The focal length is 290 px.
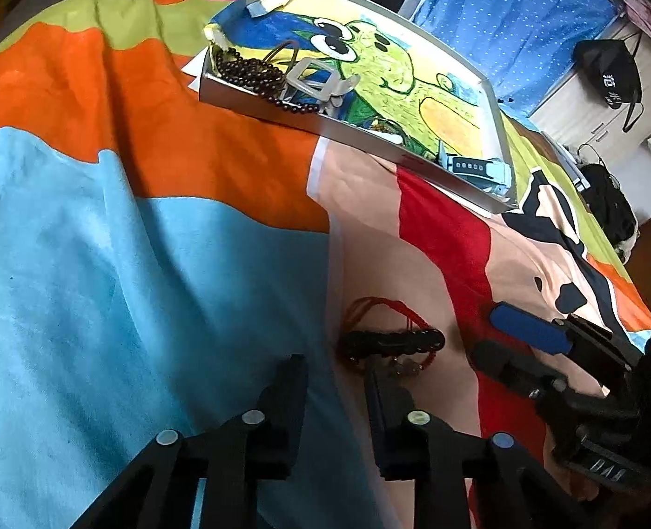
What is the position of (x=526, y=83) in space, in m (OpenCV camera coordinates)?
(0.787, -0.754, 0.757)

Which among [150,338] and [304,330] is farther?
[304,330]

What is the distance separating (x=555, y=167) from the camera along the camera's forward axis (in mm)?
459

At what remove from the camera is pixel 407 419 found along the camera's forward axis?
2.85 inches

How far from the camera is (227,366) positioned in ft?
0.335

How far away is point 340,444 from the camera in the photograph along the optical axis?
0.350 feet

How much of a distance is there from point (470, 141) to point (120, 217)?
0.379 meters

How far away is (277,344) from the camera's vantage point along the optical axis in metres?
0.120

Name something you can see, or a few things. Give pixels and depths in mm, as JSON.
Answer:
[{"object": "shallow tray", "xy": [355, 135], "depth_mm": 214}, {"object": "bright blanket", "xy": [99, 256], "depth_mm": 90}]

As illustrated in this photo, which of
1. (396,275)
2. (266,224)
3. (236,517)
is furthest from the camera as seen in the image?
(396,275)

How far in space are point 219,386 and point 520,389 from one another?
0.434 ft

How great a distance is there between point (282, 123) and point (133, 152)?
0.120 metres

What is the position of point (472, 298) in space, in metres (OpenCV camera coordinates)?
(0.106, 0.023, 0.185)

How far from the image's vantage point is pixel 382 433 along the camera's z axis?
0.070 m

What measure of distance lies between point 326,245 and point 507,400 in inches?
6.53

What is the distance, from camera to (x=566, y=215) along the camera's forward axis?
16.20 inches

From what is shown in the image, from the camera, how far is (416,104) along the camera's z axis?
28.2cm

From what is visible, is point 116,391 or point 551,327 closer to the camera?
point 116,391
